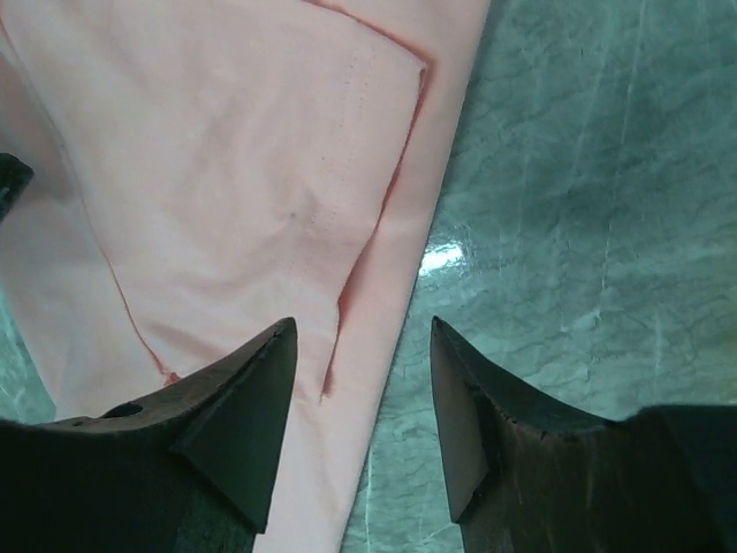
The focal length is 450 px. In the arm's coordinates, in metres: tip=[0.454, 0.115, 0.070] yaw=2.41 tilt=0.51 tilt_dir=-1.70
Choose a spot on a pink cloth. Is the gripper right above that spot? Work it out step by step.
Pink cloth: at (236, 156)
Spot straight below the gripper: (404, 264)
Offset right in the picture ≈ -0.075 m
Offset up in the picture ≈ 0.042 m
Picture right, in the arm's axes = (cos(yaw), sin(yaw)) = (cos(2.41), sin(2.41)) = (-0.744, 0.668)
Picture up, in the arm's axes = (-sin(yaw), cos(yaw)) = (-0.668, -0.744)
Move = offset right * picture right + offset up * picture up = -0.075 * (-0.744, 0.668) + 0.042 * (-0.668, -0.744) = (0.028, -0.081) m
New position = tip + move = (0.454, 0.115) + (0.028, -0.081) = (0.482, 0.034) m
Distance to move = sqrt(0.028^2 + (-0.081)^2) = 0.086 m
Lined up (within 0.02 m)? 0.086 >= 0.02, so no
